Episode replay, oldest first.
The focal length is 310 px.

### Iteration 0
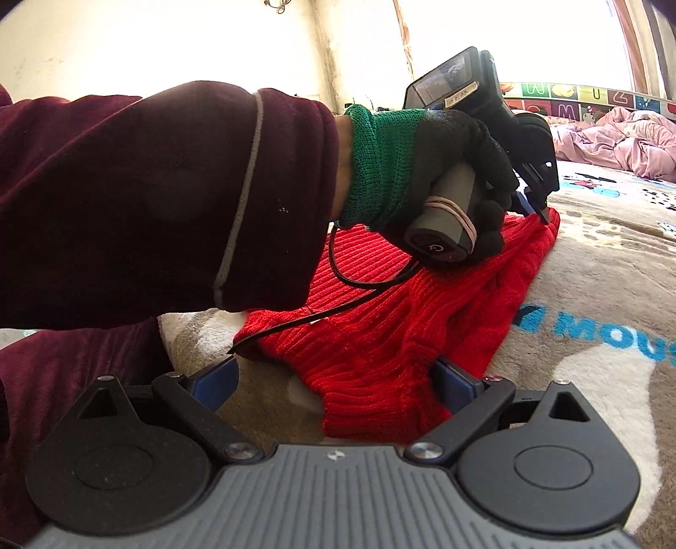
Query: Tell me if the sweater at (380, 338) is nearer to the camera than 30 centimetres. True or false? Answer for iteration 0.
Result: True.
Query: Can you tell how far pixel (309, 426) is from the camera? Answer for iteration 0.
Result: 16.5 centimetres.

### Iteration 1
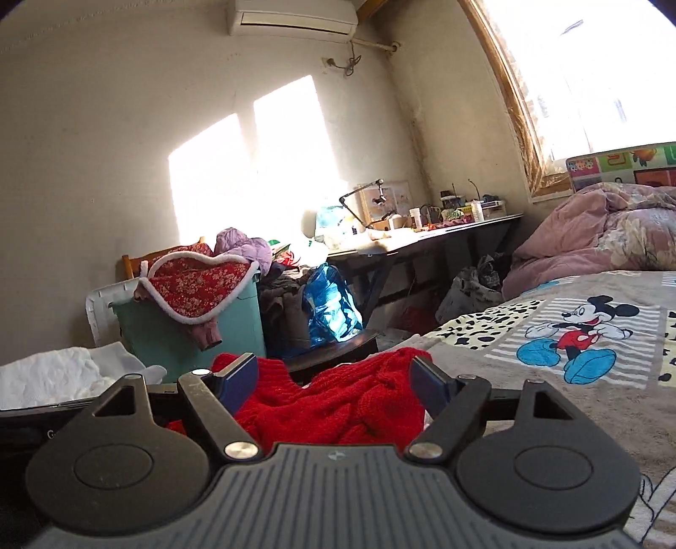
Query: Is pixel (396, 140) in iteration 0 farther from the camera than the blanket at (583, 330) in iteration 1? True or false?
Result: False.
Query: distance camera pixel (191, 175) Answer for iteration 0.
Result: 11.1 centimetres.
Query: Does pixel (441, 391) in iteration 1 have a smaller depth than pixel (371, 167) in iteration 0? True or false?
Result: True.
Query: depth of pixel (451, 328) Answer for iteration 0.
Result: 18.3 centimetres.
